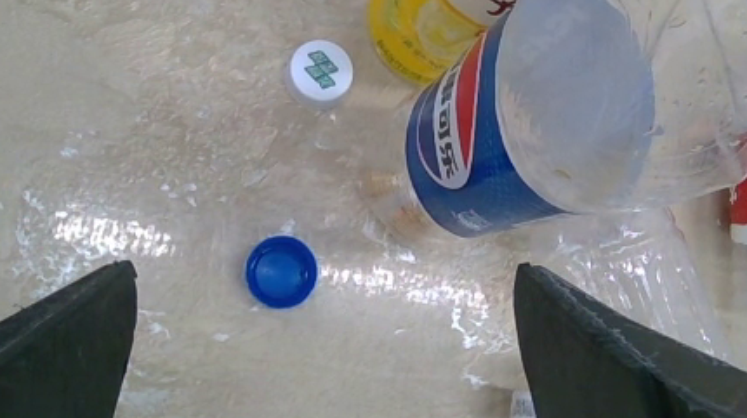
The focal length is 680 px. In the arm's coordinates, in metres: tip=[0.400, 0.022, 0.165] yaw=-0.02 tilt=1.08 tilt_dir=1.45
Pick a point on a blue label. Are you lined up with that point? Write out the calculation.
Blue label: pixel (466, 181)
Where the gripper would land if lowered straight down: (272, 303)
Error right in the image: about 0.049 m
Error up in the image: about 0.034 m
Image right, in the arm's axes = (cos(yaw), sin(yaw)) = (cos(-0.02), sin(-0.02)) = (1.000, -0.020)
Image up, in the arm's axes = (-sin(yaw), cos(yaw)) = (0.020, 1.000)
Move = error right * image right + error up * image up = 0.049 * (1.000, -0.020) + 0.034 * (0.020, 1.000) = (0.050, 0.033) m
Target = tip + move = (0.400, 0.022) + (0.050, 0.033) = (0.450, 0.055) m
Distance to move = sqrt(0.050^2 + 0.033^2) = 0.060 m
Lined up (within 0.02 m)? 0.060 >= 0.02, so no
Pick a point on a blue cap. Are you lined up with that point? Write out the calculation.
Blue cap: pixel (282, 267)
Where the gripper would land if lowered straight down: (272, 303)
Error right in the image: about 0.005 m
Error up in the image: about 0.015 m
Image right, in the arm's axes = (cos(yaw), sin(yaw)) = (cos(-0.02), sin(-0.02)) = (1.000, -0.020)
Image up, in the arm's axes = (-sin(yaw), cos(yaw)) = (0.020, 1.000)
Move = error right * image right + error up * image up = 0.005 * (1.000, -0.020) + 0.015 * (0.020, 1.000) = (0.005, 0.015) m
Target = tip + move = (0.400, 0.022) + (0.005, 0.015) = (0.405, 0.037) m
Distance to move = sqrt(0.005^2 + 0.015^2) = 0.016 m
Lined up (within 0.02 m)? 0.016 < 0.02, so yes
